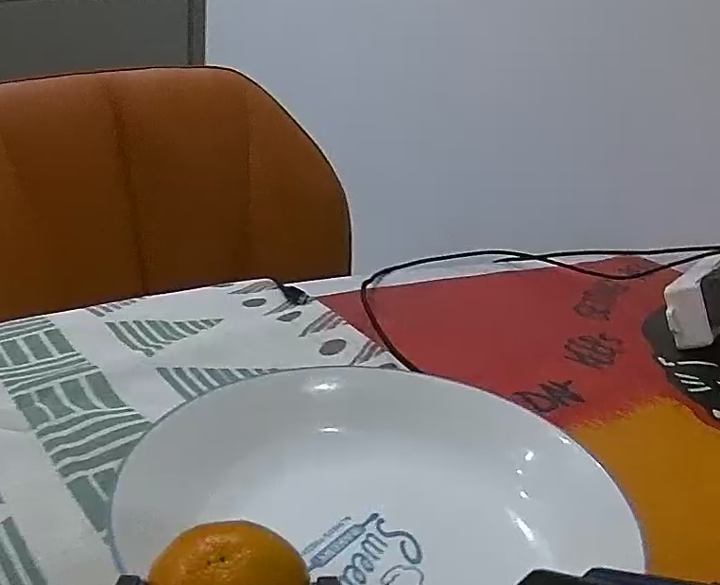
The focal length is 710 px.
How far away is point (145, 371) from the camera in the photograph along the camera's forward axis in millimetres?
387

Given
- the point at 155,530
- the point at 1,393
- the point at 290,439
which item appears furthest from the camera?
the point at 1,393

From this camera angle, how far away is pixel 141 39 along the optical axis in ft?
5.12

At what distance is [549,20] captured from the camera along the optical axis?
0.88 metres

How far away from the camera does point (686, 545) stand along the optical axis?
0.31m

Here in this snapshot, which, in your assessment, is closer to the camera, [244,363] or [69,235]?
[244,363]

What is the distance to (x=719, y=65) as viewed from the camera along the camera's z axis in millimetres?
698

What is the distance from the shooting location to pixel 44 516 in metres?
0.27

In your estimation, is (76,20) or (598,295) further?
(76,20)

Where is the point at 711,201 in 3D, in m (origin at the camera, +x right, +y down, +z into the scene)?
(0.410, -0.120, 0.742)

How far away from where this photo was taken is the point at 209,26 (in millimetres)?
1624

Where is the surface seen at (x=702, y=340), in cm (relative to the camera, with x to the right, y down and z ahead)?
(28.4, 2.7, 53.2)

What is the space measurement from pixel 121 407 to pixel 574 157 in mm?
729

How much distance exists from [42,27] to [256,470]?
4.802 feet

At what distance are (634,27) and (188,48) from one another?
1.17 metres

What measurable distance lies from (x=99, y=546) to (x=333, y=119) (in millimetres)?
1143

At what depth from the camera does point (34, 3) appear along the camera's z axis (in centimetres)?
137.4

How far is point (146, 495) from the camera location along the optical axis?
0.25 m

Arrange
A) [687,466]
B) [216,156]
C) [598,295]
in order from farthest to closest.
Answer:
[216,156] → [598,295] → [687,466]

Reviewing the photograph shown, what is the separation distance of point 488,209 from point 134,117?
538mm

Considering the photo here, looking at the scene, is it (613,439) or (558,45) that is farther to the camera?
(558,45)

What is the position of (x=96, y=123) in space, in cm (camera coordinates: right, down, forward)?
(-27.4, -19.1, 70.9)

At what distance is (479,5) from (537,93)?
6.61 inches
